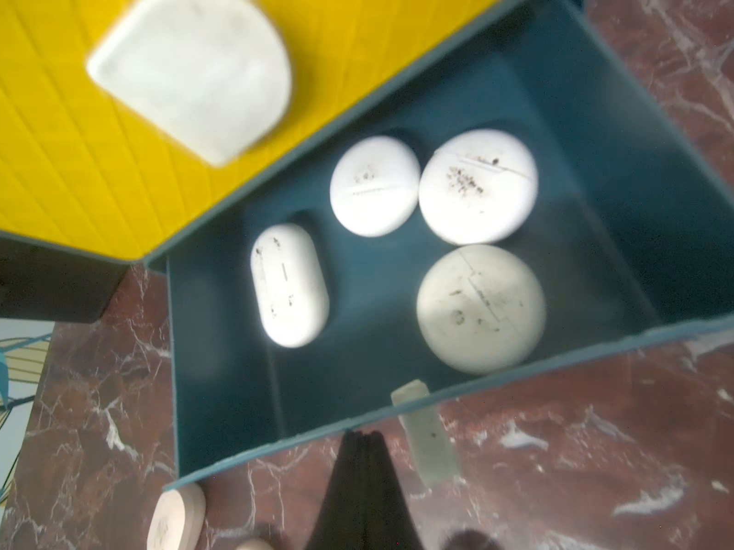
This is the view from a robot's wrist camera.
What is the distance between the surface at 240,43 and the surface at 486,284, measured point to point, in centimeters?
It comes to 12.7 centimeters.
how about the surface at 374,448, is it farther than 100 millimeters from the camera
nope
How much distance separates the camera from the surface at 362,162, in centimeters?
18.2 centimeters.
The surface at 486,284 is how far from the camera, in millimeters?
About 147 millimeters.
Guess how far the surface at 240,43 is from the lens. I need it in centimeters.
It's roughly 6.8 centimeters from the lens.
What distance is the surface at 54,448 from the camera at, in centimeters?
The depth is 40.1 centimeters.
